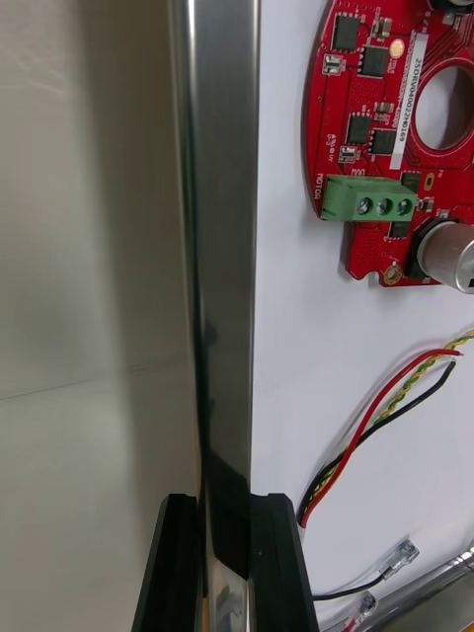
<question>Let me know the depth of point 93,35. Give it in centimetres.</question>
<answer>9.1</answer>
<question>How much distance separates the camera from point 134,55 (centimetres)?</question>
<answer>9.6</answer>
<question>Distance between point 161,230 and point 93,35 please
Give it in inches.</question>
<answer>2.0</answer>
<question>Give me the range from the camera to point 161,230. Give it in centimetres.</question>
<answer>11.7</answer>
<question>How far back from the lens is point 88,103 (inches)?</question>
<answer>3.8</answer>
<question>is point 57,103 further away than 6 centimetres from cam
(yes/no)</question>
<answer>yes</answer>
